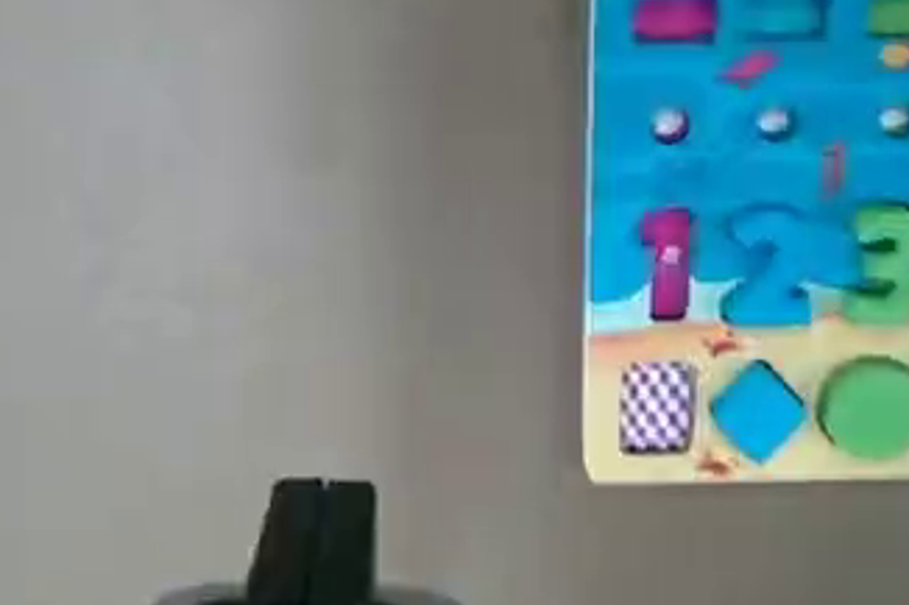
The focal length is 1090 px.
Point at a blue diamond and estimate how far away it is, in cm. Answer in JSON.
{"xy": [757, 411], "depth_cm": 35.8}
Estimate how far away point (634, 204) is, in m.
0.340
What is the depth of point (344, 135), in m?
0.340
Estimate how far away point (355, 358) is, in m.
0.361
